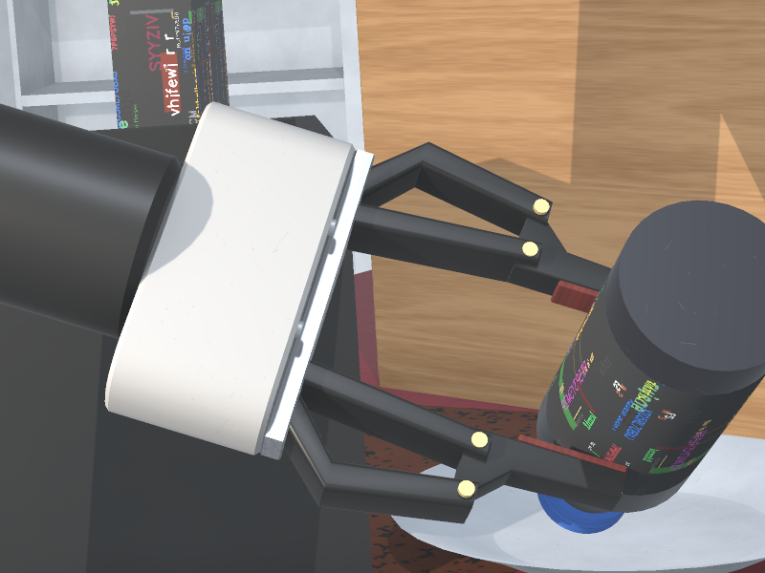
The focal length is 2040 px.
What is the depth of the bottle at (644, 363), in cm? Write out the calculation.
Physical size ≈ 4.7 cm
Opposite edges: (580, 330), (736, 412)
Size in pixels = sqrt((736 - 580)^2 + (412 - 330)^2) = 176 px
Depth = focal length * physical size / size in pixels = 2040 * 4.7 / 176 = 54.5 cm
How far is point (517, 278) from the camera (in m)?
0.60
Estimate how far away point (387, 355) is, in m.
1.44
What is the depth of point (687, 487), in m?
1.14
